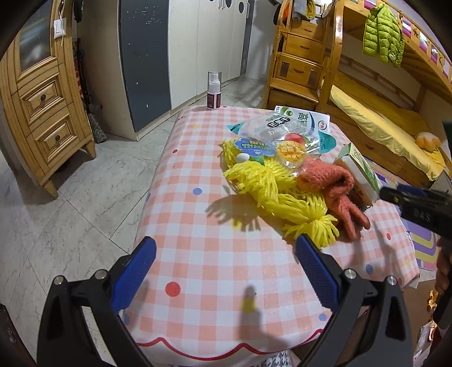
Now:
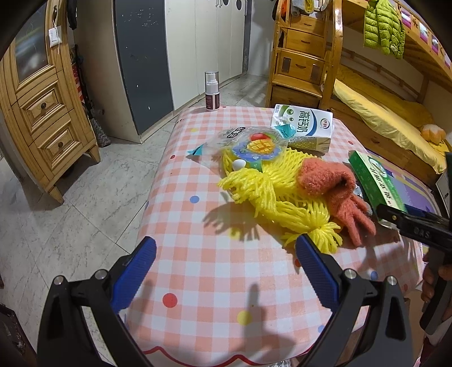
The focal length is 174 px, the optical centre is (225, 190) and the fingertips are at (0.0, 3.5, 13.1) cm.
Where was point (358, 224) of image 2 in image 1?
[353, 218]
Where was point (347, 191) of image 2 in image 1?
[344, 188]
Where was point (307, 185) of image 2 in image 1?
[310, 178]
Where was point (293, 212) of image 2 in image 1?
[293, 203]
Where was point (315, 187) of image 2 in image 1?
[318, 180]
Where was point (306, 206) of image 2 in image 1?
[306, 199]
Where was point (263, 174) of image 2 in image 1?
[266, 167]
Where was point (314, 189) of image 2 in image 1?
[317, 183]
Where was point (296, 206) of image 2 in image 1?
[296, 199]
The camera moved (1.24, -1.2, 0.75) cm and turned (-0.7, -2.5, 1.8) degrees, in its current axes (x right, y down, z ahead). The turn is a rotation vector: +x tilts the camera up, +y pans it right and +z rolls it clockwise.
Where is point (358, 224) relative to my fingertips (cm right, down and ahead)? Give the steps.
In image 1: (353, 218)
Lens distortion: too large to triangulate
Depth by eye ≈ 15.7 cm
Right of the camera ≈ 15.5 cm
Down from the camera ≈ 3.9 cm
From the fingertips = (right, down, depth) - fingertips = (15.5, 3.9, 15.7) - (0.0, 3.5, 13.1) = (15.5, 0.4, 2.6) cm
Between the fingers? no
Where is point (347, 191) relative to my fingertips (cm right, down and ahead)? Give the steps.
In image 1: (344, 188)
Lens distortion: too large to triangulate
Depth by eye ≈ 14.0 cm
Right of the camera ≈ 11.8 cm
Down from the camera ≈ 0.1 cm
From the fingertips = (right, down, depth) - fingertips = (11.8, 0.1, 14.0) - (0.0, 3.5, 13.1) = (11.8, -3.4, 0.9) cm
Between the fingers? no
